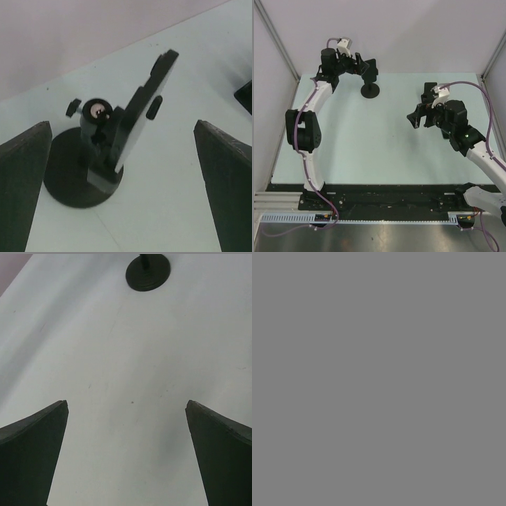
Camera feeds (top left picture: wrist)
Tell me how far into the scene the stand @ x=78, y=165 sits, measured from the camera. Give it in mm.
Around 365 mm.
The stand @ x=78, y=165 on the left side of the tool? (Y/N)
Y.
